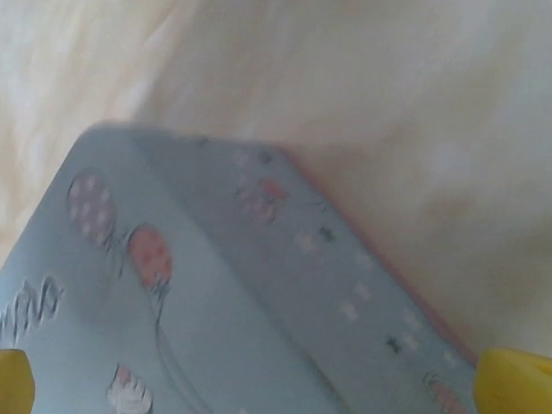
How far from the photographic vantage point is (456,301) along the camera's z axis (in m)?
0.135

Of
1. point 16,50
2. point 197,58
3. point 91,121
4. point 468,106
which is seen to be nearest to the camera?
point 468,106

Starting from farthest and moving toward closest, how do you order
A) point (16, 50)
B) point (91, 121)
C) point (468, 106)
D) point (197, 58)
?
point (16, 50), point (91, 121), point (197, 58), point (468, 106)

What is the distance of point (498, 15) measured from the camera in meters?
0.123

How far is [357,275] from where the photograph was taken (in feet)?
0.404

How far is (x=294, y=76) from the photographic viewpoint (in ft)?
0.503

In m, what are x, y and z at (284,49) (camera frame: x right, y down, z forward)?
(0.003, -0.054, 0.154)

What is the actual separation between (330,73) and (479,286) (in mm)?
80

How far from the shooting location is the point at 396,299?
0.424ft

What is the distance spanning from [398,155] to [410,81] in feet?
0.073

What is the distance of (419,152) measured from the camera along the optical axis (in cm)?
13.7

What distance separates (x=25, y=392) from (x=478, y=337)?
0.119 m

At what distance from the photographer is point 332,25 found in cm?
14.6

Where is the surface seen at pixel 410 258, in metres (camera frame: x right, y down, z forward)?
(0.041, 0.016, 0.141)

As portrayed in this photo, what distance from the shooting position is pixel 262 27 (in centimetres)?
15.8

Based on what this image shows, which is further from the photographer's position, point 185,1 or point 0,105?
point 0,105

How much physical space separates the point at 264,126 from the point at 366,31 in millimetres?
46

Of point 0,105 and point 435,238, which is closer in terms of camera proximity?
point 435,238

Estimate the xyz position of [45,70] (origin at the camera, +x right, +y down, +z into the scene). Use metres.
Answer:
(-0.116, -0.069, 0.217)

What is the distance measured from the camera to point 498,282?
129 millimetres

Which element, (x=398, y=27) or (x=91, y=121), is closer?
(x=398, y=27)

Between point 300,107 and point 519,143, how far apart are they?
6.7 centimetres

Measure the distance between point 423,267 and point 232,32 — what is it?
10.6cm
